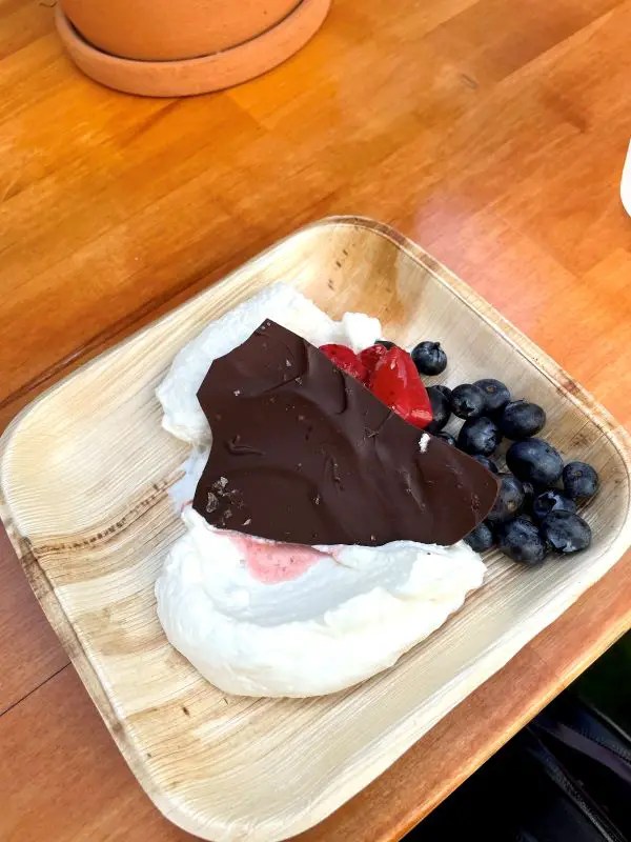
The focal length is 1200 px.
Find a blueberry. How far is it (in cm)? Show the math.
Pixel: (534, 461)
Edges: (507, 450), (560, 472)
Apparent size = sqrt((560 - 507)**2 + (472 - 450)**2) = 57 px
Real size ~ 1.6 cm
Distance = focal length * real size / apparent size = 1200 * 1.6 / 57 = 33.7 cm
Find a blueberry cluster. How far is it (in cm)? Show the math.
Pixel: (528, 466)
Edges: (429, 342), (570, 550)
Apparent size = sqrt((570 - 429)**2 + (550 - 342)**2) = 251 px
Real size ~ 7.2 cm
Distance = focal length * real size / apparent size = 1200 * 7.2 / 251 = 34.4 cm
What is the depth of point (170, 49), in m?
0.441
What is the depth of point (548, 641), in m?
0.339
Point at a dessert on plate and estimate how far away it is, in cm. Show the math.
Pixel: (342, 496)
Edges: (171, 549), (547, 442)
Apparent size = sqrt((547 - 171)**2 + (549 - 442)**2) = 391 px
Real size ~ 10.9 cm
Distance = focal length * real size / apparent size = 1200 * 10.9 / 391 = 33.5 cm
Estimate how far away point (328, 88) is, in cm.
46.3
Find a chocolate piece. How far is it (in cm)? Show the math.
Pixel: (326, 455)
Edges: (198, 398), (480, 520)
Apparent size = sqrt((480 - 198)**2 + (520 - 398)**2) = 307 px
Real size ~ 8.6 cm
Distance = focal length * real size / apparent size = 1200 * 8.6 / 307 = 33.6 cm
